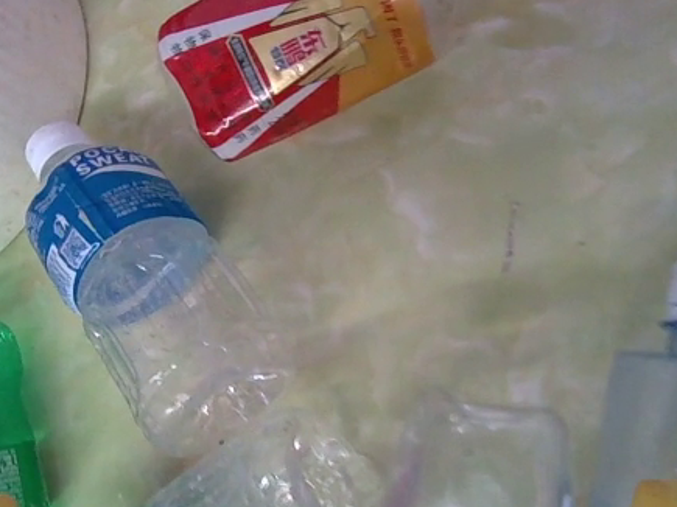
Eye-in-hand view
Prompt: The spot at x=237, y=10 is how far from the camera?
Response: Approx. 0.213 metres

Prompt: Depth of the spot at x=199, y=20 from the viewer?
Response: Approx. 0.216 metres

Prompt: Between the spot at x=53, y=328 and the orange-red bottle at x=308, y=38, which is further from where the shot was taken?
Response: The spot at x=53, y=328

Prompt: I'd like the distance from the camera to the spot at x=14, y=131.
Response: Approx. 0.293 metres

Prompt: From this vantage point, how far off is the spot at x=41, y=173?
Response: Approx. 0.262 metres

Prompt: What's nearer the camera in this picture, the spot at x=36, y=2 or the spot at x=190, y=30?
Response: The spot at x=190, y=30

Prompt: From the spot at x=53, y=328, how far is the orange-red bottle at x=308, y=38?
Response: Approx. 0.201 metres

